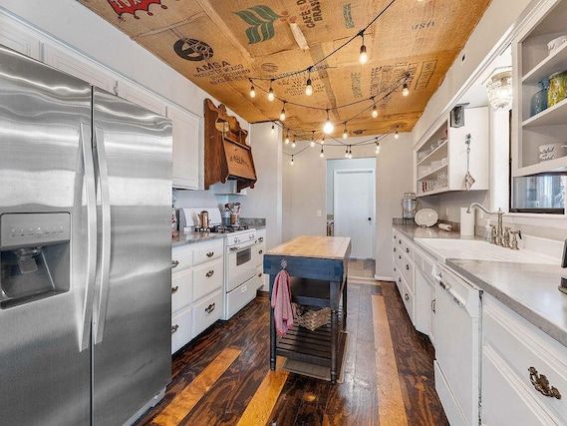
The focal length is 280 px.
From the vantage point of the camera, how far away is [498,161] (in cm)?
253

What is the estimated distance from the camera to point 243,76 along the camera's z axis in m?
2.74

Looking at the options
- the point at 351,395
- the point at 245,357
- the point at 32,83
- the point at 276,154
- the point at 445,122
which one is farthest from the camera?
the point at 276,154

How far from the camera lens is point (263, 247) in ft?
12.8

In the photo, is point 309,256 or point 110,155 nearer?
point 110,155

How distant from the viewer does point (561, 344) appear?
2.44 ft

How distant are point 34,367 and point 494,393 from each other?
175 cm

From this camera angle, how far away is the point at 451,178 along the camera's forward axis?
278 centimetres

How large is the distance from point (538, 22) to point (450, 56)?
130 cm

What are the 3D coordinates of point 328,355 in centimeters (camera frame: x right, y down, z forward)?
(32, 103, 202)

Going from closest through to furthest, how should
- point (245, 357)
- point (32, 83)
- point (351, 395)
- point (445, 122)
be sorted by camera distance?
point (32, 83)
point (351, 395)
point (245, 357)
point (445, 122)

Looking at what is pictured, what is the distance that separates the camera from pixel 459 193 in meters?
3.39

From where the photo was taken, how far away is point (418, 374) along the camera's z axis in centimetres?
207

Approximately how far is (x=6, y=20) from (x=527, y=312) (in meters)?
2.54

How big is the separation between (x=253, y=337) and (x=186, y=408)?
0.99 metres

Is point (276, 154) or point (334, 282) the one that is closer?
point (334, 282)

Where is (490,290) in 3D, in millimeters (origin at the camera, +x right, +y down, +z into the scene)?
(791, 298, 1103)

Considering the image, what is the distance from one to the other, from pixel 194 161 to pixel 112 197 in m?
1.71

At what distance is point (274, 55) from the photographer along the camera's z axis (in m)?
2.37

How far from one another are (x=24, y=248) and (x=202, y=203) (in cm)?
258

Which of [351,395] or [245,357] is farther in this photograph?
[245,357]

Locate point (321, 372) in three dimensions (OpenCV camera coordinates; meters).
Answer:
(0.27, 1.18, 2.06)

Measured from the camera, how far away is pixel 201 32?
204cm
